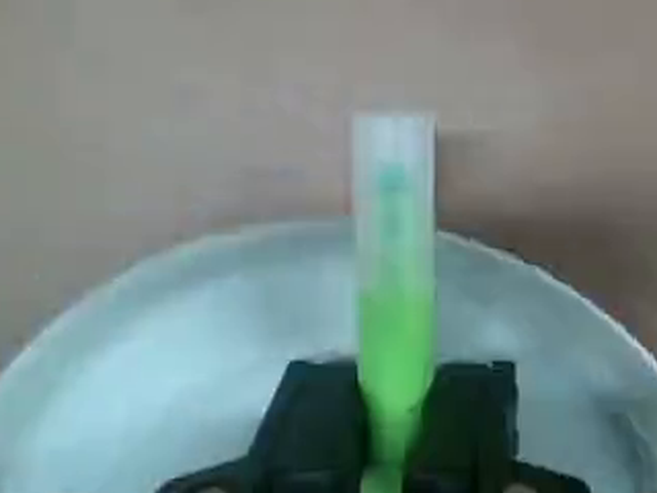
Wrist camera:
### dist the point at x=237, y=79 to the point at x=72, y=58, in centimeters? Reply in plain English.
A string stretched from the point at x=237, y=79 to the point at x=72, y=58 would measure 4.0 cm.

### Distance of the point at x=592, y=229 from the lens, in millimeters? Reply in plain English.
The point at x=592, y=229 appears at a camera distance of 189 mm.

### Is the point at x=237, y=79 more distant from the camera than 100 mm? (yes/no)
yes

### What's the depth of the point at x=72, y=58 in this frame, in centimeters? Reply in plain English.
The point at x=72, y=58 has a depth from the camera of 20.0 cm.

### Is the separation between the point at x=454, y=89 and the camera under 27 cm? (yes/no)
yes

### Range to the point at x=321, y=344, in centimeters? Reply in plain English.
Seen from the camera, the point at x=321, y=344 lies at a depth of 19.2 cm.

